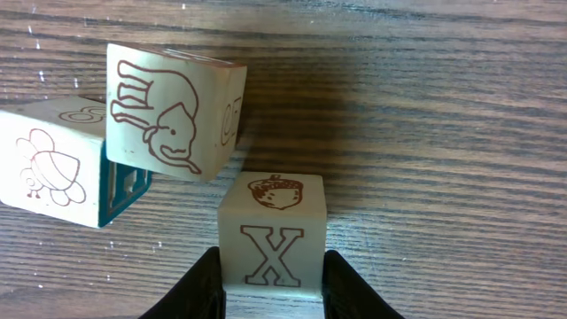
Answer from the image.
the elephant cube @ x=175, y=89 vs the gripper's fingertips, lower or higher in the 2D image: higher
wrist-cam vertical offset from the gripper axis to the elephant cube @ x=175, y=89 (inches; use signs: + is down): -2
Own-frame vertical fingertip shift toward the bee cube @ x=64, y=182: up
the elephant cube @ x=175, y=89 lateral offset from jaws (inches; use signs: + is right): -1
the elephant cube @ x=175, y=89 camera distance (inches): 3
